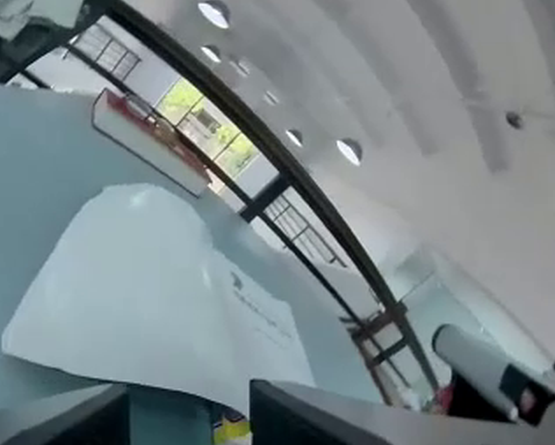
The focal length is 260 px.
The surface at (158, 169) is at a depth of 47 cm.
Checking the surface at (362, 393) against the surface at (2, 97), the farther from the camera turns out to be the surface at (362, 393).
Of the surface at (352, 118) and the surface at (44, 148), the more distant from the viewpoint is the surface at (352, 118).
The actual distance between the surface at (2, 97) and the surface at (420, 148) is close to 577 cm.
The surface at (350, 50) appears at a camera distance of 429 cm.
The surface at (362, 393) and the surface at (350, 50) are 507 cm apart.
